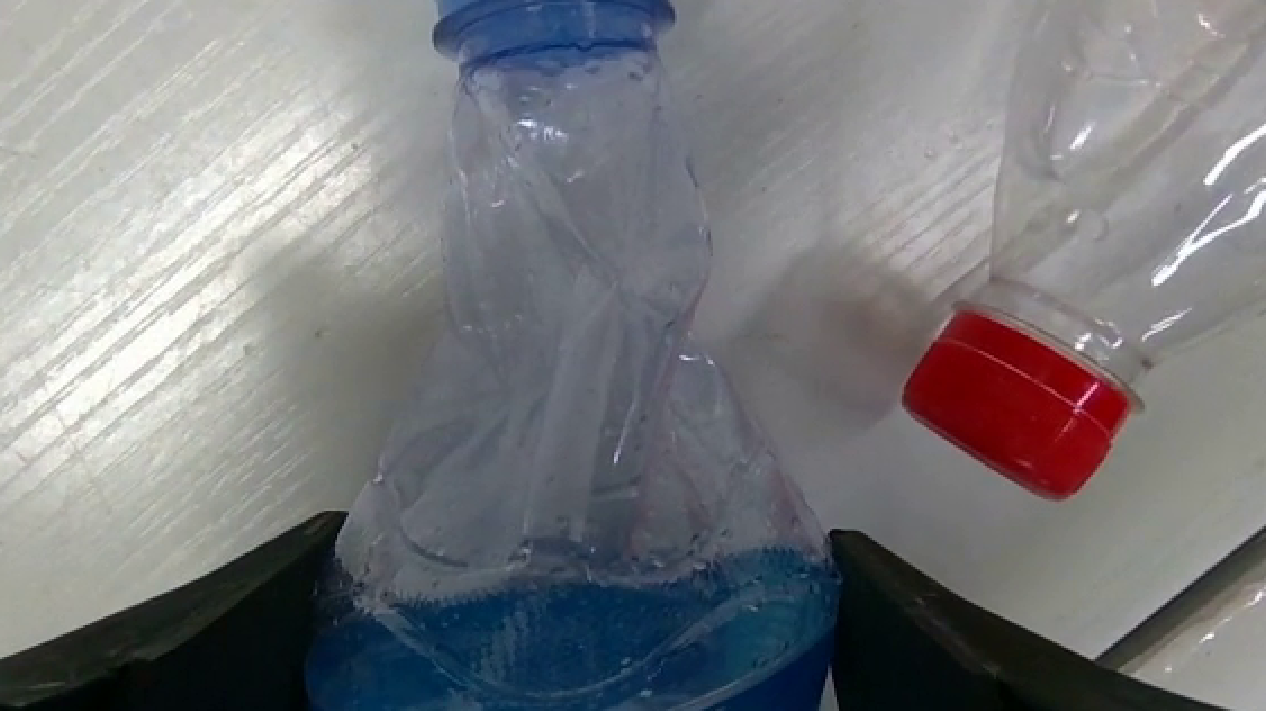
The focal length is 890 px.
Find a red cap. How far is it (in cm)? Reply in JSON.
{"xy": [999, 392], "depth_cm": 13.4}
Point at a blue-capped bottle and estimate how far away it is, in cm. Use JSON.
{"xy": [581, 588], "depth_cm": 10.5}
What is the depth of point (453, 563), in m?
0.107
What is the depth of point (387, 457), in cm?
15.5
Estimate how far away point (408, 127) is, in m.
0.143
